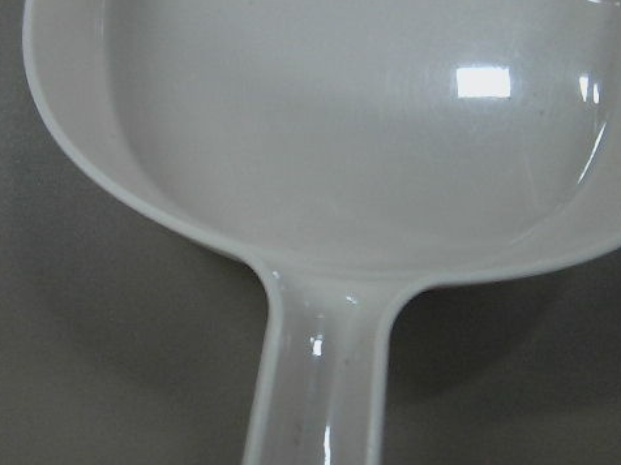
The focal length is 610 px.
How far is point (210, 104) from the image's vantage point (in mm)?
234

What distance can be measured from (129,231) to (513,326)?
0.143 meters

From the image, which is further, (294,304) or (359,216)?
(359,216)

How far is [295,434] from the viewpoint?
0.548 ft

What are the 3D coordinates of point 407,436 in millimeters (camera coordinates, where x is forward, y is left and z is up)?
(207, -33, -70)

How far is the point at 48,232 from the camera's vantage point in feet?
0.727

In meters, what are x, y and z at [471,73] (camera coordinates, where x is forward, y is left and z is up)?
(0.240, -0.062, 0.062)

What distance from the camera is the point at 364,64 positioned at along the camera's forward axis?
0.240 m

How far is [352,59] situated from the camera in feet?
0.788

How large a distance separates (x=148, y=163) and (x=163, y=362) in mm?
74

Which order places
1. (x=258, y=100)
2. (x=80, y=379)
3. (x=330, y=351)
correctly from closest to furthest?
(x=330, y=351), (x=80, y=379), (x=258, y=100)

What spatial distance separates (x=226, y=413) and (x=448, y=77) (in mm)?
151

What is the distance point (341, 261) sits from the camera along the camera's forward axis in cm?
21.6

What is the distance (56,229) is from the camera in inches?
8.74

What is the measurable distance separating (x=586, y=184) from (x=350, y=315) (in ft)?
0.366

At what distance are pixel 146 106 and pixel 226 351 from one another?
9.9 centimetres

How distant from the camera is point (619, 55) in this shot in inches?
9.42

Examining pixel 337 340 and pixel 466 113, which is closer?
pixel 337 340

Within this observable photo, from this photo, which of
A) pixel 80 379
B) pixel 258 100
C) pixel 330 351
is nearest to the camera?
pixel 330 351

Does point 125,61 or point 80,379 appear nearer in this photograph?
point 80,379

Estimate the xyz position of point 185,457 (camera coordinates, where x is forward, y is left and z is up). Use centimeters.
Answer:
(20.4, 4.2, -7.7)

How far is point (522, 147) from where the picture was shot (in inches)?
9.16

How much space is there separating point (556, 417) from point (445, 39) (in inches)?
5.77
